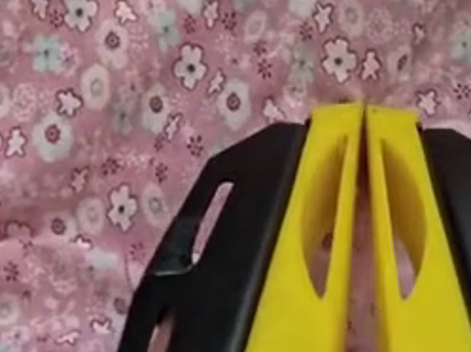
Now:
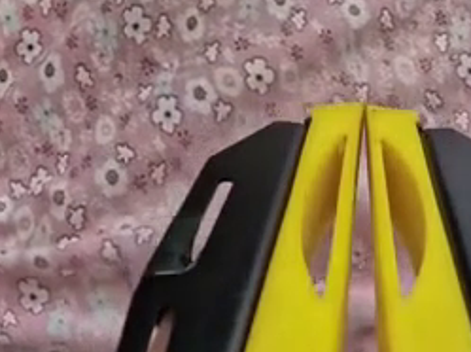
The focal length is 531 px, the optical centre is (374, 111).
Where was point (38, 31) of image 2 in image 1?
[210, 42]
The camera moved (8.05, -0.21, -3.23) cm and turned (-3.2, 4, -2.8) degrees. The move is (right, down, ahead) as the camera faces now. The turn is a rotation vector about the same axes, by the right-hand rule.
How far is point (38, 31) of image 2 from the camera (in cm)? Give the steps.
Same point in image 1: (210, 42)
Lens distortion: too large to triangulate
Depth by eye ≈ 20.9 cm
